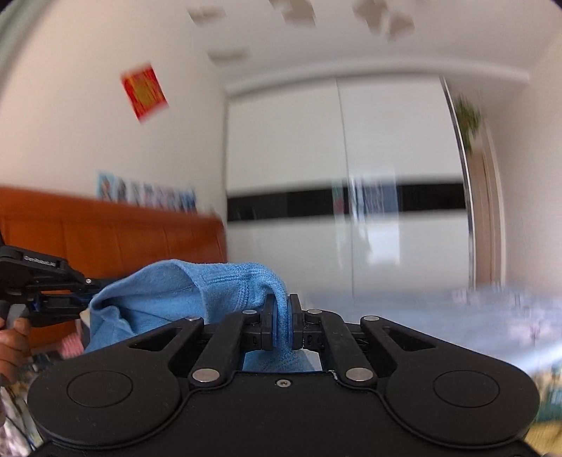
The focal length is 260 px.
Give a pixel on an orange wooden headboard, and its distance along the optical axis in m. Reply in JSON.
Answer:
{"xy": [105, 239], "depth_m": 0.975}

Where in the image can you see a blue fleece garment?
(169, 292)

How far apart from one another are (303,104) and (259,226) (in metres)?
1.151

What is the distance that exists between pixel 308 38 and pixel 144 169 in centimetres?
162.5

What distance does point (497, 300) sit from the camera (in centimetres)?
103.1

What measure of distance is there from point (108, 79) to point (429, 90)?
2.430 m

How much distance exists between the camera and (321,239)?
2.043 metres

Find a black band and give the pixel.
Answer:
(351, 204)

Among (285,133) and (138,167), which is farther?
(285,133)

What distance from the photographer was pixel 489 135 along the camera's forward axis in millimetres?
2588

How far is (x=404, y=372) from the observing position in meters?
0.054

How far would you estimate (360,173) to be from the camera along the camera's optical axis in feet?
6.479

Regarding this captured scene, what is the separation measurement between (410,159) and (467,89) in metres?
1.273

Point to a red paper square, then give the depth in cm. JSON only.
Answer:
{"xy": [144, 92], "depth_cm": 135.1}

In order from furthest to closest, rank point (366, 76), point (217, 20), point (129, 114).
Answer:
point (366, 76)
point (217, 20)
point (129, 114)

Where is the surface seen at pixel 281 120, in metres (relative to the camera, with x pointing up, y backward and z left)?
(1.020, -2.178, 0.035)

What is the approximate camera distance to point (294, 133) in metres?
2.141

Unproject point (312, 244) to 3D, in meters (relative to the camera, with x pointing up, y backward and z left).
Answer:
(-0.075, -2.062, -0.210)

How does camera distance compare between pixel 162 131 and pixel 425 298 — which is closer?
pixel 425 298

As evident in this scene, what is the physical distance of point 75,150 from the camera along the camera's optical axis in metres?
0.937

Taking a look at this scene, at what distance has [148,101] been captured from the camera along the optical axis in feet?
4.575
